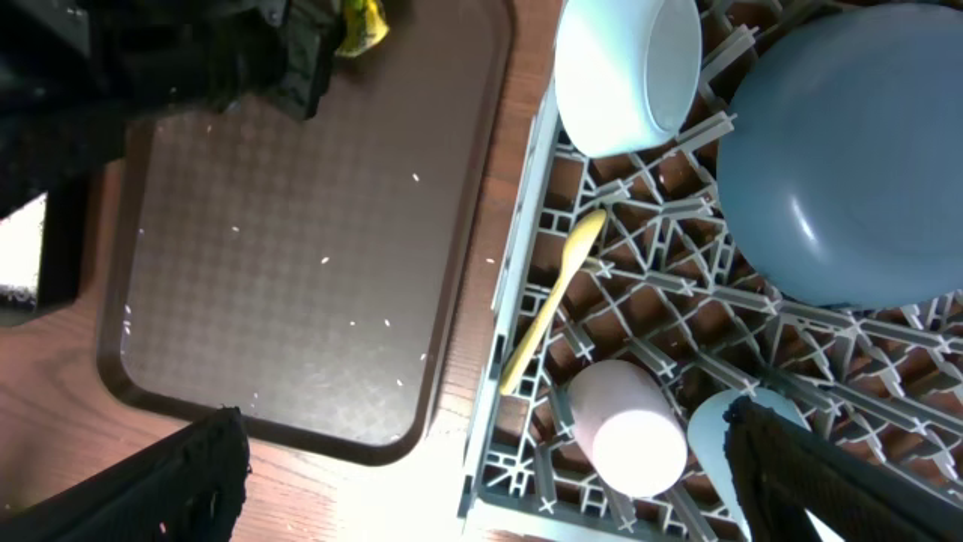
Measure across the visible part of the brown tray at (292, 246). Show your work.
True size ≈ 30.1 cm
Edges: (129, 168), (467, 239)
Size in the image = √((467 − 129)² + (239 − 168)²) = 345 px
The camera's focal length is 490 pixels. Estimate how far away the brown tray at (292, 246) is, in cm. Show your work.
Distance = focal length × true size / size in the image = 490 × 30.1 / 345 = 42.8 cm
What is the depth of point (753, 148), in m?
0.299
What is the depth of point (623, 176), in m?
0.385
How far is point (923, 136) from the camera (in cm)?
28.0
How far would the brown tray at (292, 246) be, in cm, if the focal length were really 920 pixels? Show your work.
Distance = focal length × true size / size in the image = 920 × 30.1 / 345 = 80.3 cm
